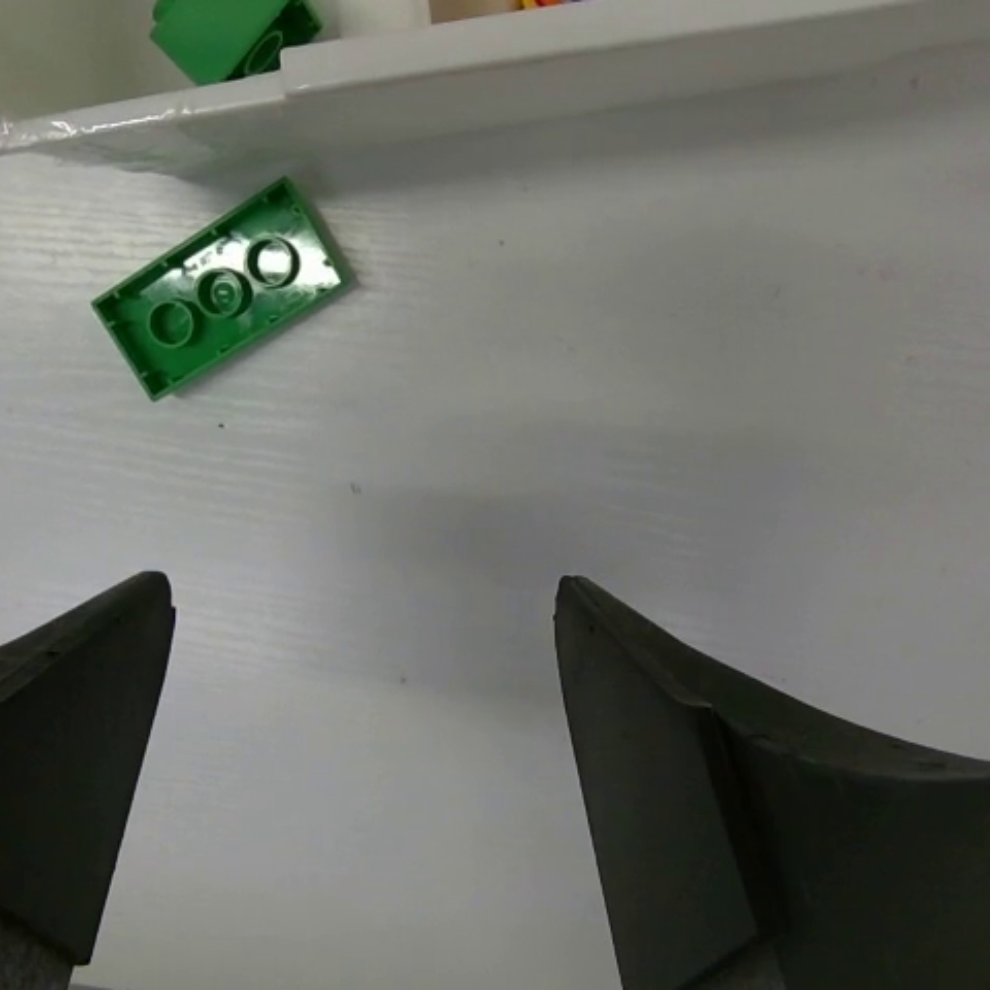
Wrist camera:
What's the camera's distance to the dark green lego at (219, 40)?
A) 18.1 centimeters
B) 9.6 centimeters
A)
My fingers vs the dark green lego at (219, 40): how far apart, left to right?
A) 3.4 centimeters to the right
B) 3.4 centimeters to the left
B)
